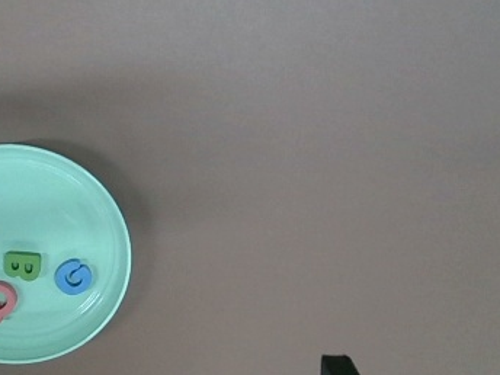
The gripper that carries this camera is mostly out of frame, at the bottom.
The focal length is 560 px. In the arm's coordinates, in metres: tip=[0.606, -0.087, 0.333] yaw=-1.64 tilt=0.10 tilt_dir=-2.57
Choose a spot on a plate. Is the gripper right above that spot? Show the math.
Plate: at (12, 243)
Spot straight below the gripper: (151, 154)
Error right in the image ≈ -0.125 m
Error up in the image ≈ -0.076 m
Image right, in the arm's axes = (cos(yaw), sin(yaw)) = (cos(-1.64), sin(-1.64)) = (-0.069, -0.998)
Image up, in the arm's axes = (-sin(yaw), cos(yaw)) = (0.998, -0.069)
Move = error right × image right + error up × image up = -0.125 × (-0.069, -0.998) + (-0.076) × (0.998, -0.069) = (-0.067, 0.130) m
Goal = tip + move = (0.606, -0.087) + (-0.067, 0.130) = (0.539, 0.043) m
Length of the move = √((-0.067)² + 0.130²) = 0.146 m
Lined up (within 0.02 m)? 0.146 ≥ 0.02, so no
